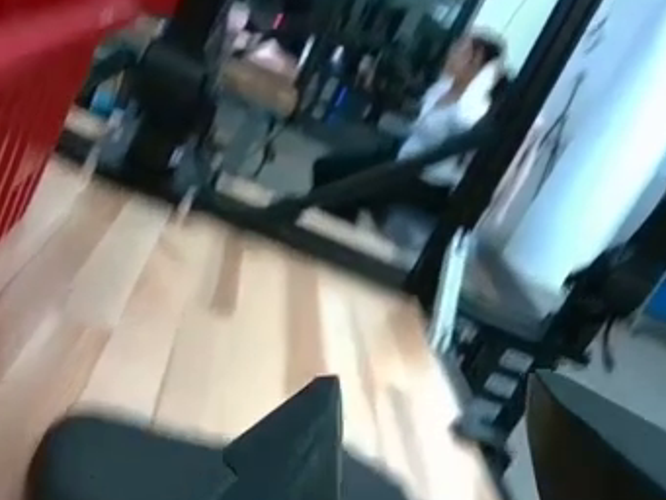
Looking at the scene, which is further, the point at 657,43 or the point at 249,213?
the point at 657,43

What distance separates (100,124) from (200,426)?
1.758 feet

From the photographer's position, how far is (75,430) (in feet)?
1.07

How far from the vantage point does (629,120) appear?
4.55m

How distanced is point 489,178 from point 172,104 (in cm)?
37.1

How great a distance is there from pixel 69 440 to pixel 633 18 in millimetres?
5073

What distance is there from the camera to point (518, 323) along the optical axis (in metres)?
0.86

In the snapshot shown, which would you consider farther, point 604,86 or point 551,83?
point 604,86

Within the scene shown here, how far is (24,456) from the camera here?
13.38 inches

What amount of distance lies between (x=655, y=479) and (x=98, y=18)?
1.360ft

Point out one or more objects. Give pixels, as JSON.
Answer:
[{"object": "person", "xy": [448, 100]}]

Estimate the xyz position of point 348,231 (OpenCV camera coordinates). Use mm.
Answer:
(23, -25, 886)

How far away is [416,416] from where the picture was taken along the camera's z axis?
559mm

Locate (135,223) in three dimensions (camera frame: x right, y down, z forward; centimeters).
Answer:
(-19.7, -2.5, 65.6)

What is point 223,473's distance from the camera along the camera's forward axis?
68 millimetres

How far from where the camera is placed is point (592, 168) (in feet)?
15.49

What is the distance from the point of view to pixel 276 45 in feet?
8.03

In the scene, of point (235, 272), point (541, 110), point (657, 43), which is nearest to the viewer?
point (235, 272)
